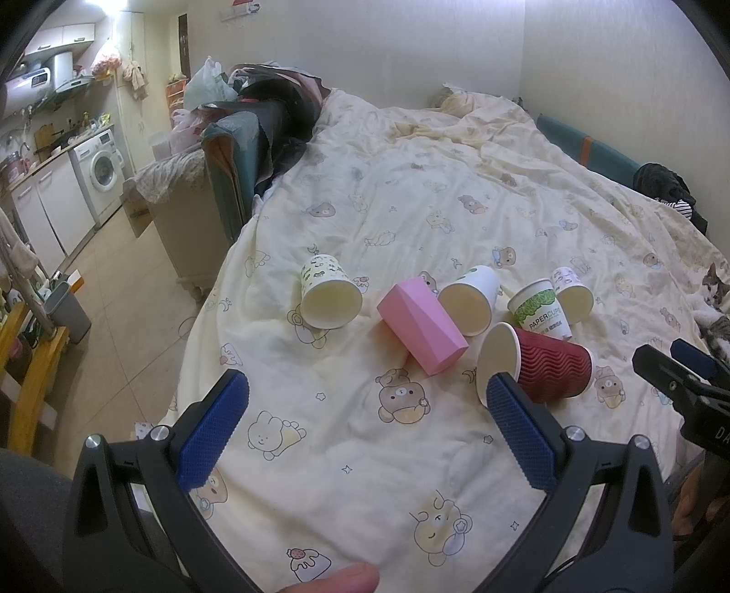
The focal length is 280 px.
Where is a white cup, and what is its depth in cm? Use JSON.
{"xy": [331, 297], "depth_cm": 30.9}
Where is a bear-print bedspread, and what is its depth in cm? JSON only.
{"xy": [353, 455], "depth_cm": 22.1}
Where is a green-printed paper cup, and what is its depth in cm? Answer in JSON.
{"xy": [536, 307], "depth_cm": 30.1}
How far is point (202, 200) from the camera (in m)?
0.663
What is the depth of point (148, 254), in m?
1.261
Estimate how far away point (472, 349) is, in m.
0.314
